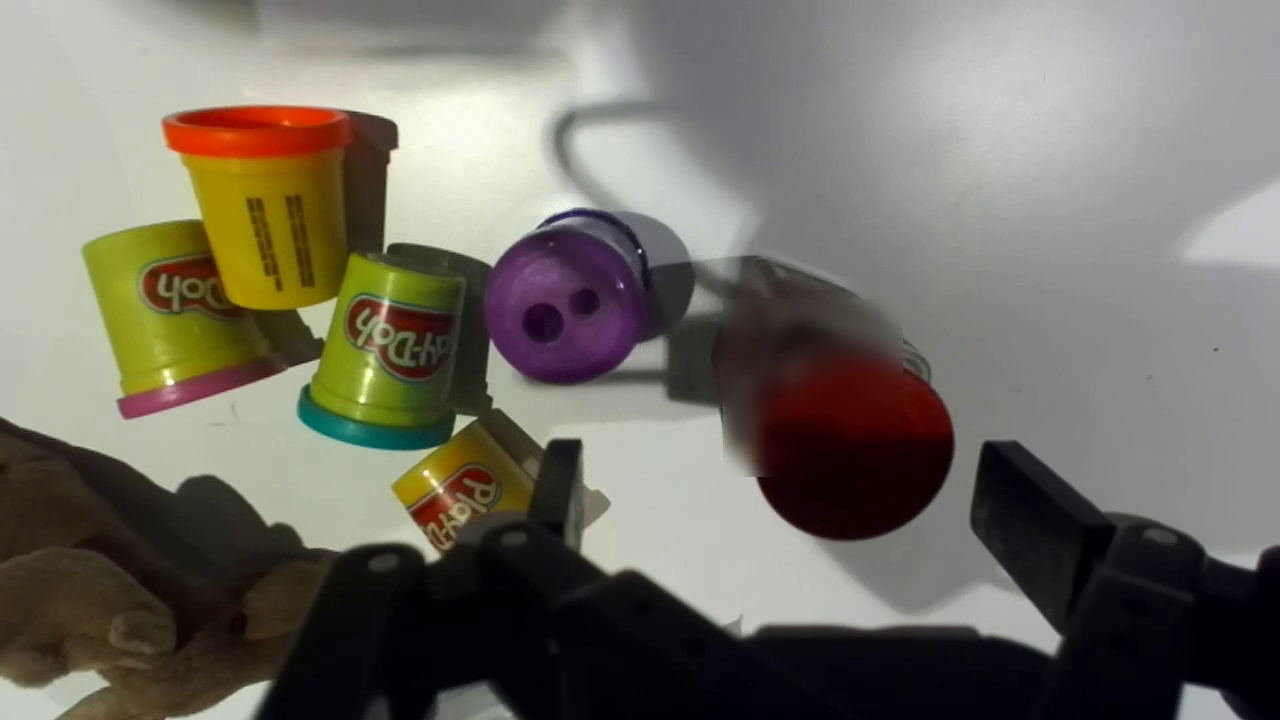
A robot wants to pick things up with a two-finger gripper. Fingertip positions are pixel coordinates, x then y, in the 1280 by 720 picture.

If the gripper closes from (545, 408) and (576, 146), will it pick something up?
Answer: Yes

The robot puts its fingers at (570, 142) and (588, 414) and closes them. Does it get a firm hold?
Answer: Yes

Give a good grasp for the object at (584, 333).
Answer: [[541, 394], [602, 168]]

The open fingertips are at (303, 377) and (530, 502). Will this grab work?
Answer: Yes

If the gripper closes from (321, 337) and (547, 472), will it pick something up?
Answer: Yes

